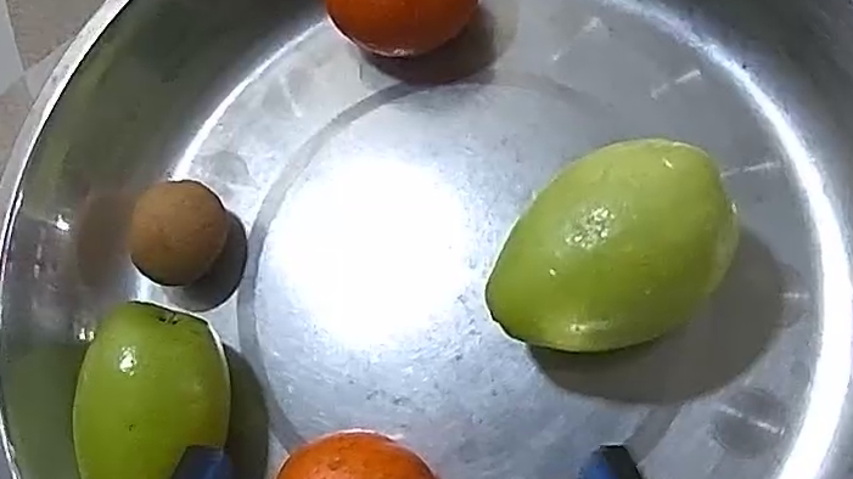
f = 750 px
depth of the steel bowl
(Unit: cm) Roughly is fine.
15 centimetres.
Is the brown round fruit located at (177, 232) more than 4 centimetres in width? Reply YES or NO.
NO.
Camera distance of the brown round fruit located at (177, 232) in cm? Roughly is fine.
17 centimetres.
